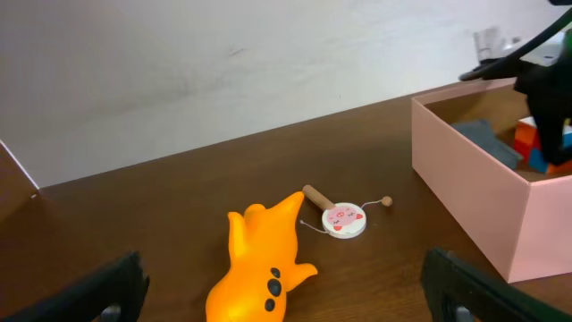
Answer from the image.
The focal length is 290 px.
With image rows numbered from the top starting at zero, is the row number of the yellow toy at (247, 296) smaller than that of the multicoloured two-by-two puzzle cube at (527, 139)?
no

Suppose a leash fixed at the camera lets a toy go as far as the multicoloured two-by-two puzzle cube at (527, 139) at most. Could the toy get to the yellow toy at (247, 296)?
yes

If the two objects were slid sideways until they lined up along the camera's line of sight, which would be blocked from view, the yellow toy at (247, 296) or the multicoloured two-by-two puzzle cube at (527, 139)?
the multicoloured two-by-two puzzle cube

Suppose a sheet of paper hides the photo's left half. Would most of the multicoloured two-by-two puzzle cube at (527, 139) be hidden?
no

After a horizontal flip of this photo, the multicoloured two-by-two puzzle cube at (527, 139) would be on which side of the gripper: left or right?
left

Zoomed in at the top of this image and scrolling down, which of the multicoloured two-by-two puzzle cube at (527, 139) or the yellow toy at (247, 296) comes into view first?
the multicoloured two-by-two puzzle cube

